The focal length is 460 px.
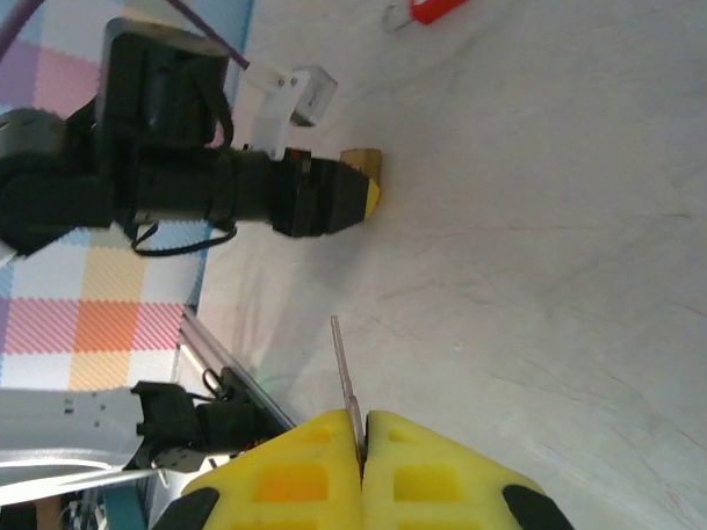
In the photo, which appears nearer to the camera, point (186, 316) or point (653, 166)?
point (653, 166)

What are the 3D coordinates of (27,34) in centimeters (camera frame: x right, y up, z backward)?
(-42.0, 29.8, -58.2)

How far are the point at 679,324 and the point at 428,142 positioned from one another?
219mm

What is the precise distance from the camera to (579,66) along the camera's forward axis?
276 mm

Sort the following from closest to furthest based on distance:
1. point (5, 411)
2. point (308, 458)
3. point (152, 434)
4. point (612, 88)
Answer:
point (308, 458) → point (612, 88) → point (5, 411) → point (152, 434)

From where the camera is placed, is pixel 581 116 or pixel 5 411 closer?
pixel 581 116

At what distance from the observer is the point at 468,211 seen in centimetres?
33.3

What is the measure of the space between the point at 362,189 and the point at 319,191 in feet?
0.13

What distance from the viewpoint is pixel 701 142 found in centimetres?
22.4

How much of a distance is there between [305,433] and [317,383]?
1.293ft

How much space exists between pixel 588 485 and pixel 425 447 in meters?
0.23

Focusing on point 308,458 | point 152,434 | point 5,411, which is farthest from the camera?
point 152,434

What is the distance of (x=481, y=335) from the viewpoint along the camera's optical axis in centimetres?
31.5

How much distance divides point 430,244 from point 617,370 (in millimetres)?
159

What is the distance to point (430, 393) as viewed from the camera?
34.6 cm

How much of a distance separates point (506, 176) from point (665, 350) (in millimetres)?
142

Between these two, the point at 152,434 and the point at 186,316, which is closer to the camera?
the point at 152,434

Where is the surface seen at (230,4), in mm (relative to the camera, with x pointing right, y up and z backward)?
(-194, 413, -715)

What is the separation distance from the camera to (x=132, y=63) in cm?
25.5

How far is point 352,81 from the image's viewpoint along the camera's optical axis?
0.46 meters

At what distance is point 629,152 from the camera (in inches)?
9.84

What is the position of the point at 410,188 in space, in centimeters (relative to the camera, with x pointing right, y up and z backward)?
(4.8, 6.4, -38.3)

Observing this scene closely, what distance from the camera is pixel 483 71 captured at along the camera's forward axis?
0.33 meters
